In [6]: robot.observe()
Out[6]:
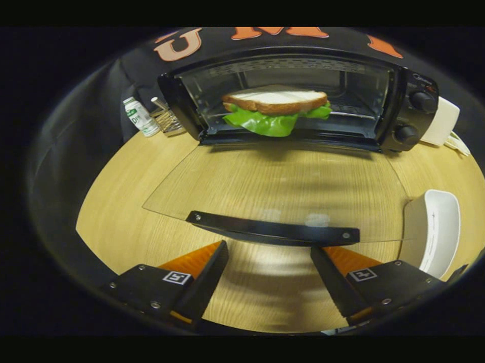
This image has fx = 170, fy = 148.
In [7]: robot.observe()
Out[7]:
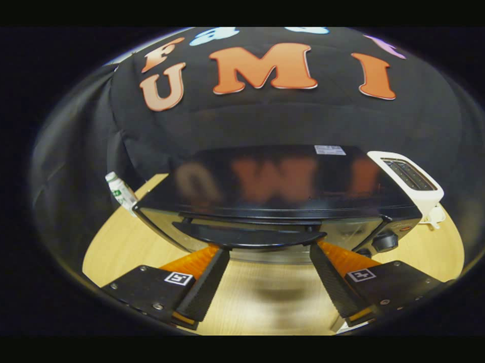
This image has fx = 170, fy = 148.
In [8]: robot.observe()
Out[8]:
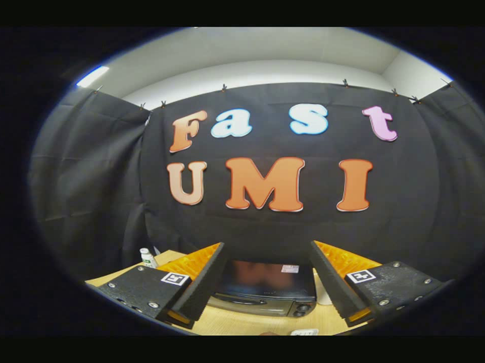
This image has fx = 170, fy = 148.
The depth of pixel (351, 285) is 5.5 centimetres.
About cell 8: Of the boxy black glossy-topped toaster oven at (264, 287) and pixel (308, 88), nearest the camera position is the boxy black glossy-topped toaster oven at (264, 287).
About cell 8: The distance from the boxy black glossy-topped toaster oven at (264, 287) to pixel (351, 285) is 47.2 centimetres.
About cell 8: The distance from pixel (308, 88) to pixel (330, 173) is 53.6 centimetres.
